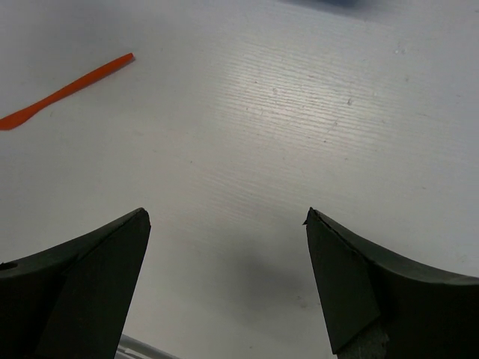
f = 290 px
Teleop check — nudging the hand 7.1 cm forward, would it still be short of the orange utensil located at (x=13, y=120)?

yes

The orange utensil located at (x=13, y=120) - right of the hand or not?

no

